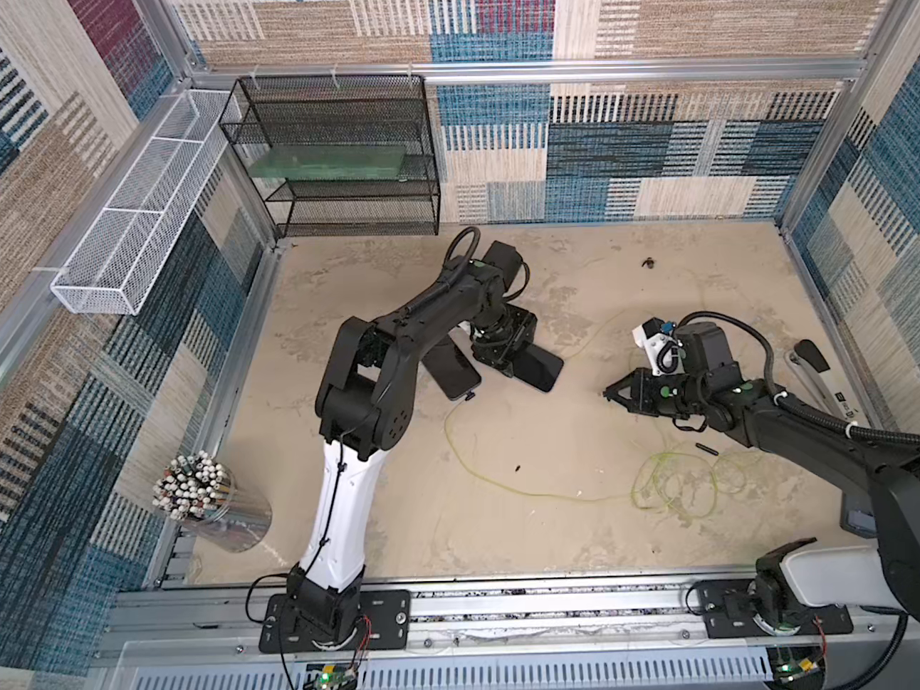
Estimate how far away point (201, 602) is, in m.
0.79
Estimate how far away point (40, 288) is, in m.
0.63
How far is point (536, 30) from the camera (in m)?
0.92
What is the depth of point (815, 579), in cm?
60.6
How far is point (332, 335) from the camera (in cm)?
105.4
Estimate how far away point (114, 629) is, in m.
0.76
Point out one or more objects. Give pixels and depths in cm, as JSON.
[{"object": "black wire mesh shelf", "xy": [338, 155], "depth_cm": 107.8}, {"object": "white wire mesh basket", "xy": [119, 253], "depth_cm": 73.1}, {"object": "green board on shelf", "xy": [267, 162], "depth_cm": 104.8}, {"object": "clear cup of coloured sticks", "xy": [197, 490], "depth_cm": 68.4}]
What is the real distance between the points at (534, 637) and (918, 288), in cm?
80.4
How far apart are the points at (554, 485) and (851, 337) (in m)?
0.66
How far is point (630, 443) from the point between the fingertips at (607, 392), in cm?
10.9
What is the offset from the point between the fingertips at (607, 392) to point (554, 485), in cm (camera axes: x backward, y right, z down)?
1.7, -8.8, 14.5
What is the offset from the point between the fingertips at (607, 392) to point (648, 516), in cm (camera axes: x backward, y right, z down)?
4.3, 5.7, 18.4
